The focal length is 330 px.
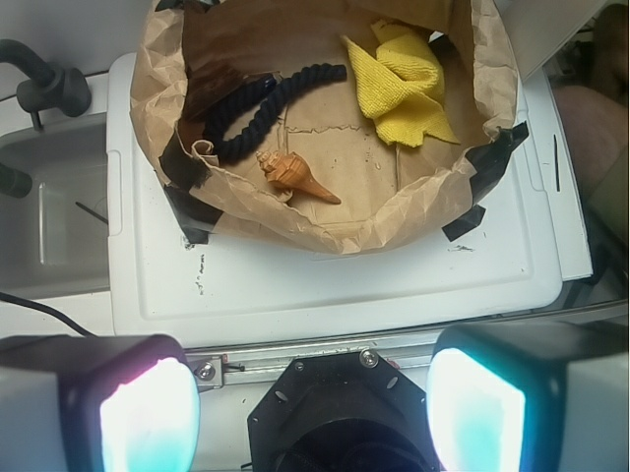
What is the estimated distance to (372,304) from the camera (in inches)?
11.19

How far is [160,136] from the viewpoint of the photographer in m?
0.179

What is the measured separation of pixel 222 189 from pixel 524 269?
274 millimetres

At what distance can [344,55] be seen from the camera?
11.83 inches

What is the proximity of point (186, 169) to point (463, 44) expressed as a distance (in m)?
0.208

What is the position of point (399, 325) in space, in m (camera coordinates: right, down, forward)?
(0.087, 0.075, 0.281)

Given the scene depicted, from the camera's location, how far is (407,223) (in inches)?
7.23

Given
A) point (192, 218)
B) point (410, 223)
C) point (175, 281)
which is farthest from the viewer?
point (175, 281)

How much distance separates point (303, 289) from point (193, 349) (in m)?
0.114

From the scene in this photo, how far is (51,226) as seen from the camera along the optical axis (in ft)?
1.217

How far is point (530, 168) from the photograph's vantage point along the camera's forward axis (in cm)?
29.5

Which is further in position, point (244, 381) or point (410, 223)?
point (244, 381)

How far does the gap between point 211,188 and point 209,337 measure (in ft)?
0.545

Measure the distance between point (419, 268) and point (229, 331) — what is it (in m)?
0.178

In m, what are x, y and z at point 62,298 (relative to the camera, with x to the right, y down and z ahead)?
(-0.231, 0.057, 0.303)

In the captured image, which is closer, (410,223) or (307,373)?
(410,223)

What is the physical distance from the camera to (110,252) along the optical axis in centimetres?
30.0

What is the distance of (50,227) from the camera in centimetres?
37.1

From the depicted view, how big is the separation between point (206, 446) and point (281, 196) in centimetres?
23.5

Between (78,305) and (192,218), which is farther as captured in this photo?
(78,305)

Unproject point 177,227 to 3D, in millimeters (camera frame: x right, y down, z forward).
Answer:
(-113, -12, 300)

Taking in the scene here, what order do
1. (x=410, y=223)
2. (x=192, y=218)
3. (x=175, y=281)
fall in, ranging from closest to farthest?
(x=410, y=223) < (x=192, y=218) < (x=175, y=281)

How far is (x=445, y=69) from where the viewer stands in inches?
10.98
